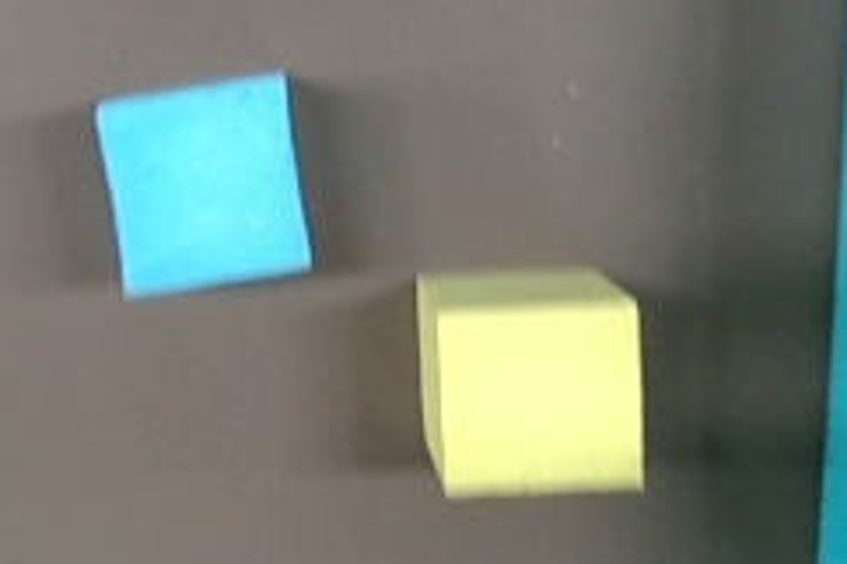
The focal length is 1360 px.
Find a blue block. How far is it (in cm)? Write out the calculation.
Location: (201, 162)
Edge pixels: (189, 89), (219, 286)
Size in the image = √((219 - 189)² + (286 - 89)²) = 199 px
Real size ≈ 6.2 cm
Depth = focal length · real size / size in the image = 1360 · 6.2 / 199 = 42.4 cm
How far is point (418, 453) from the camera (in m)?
0.491
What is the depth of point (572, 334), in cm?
42.4
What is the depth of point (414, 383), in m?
0.489
